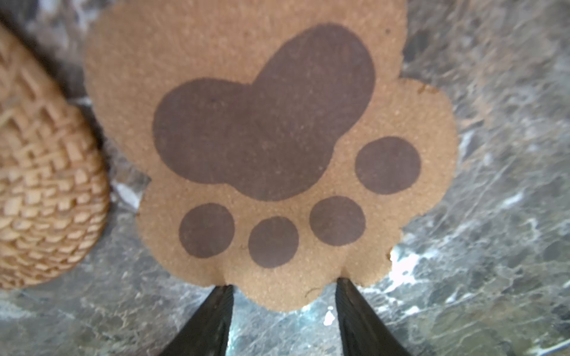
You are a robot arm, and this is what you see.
Prompt: Guess how far the spot at pixel (x=446, y=229) is from the lens.
(1) 9.3 cm (2) 5.6 cm
Response: 1

Prompt: Guess how far the spot at pixel (x=457, y=158) is from the lens.
(1) 4.3 cm (2) 7.8 cm
Response: 2

Prompt: Guess how far the spot at pixel (x=332, y=296) is from the lens.
(1) 32.5 cm (2) 15.4 cm (3) 22.3 cm (4) 10.6 cm
Response: 4

Prompt: Guess how far the spot at pixel (x=61, y=205) is from the lens.
(1) 11.7 cm (2) 7.0 cm
Response: 2

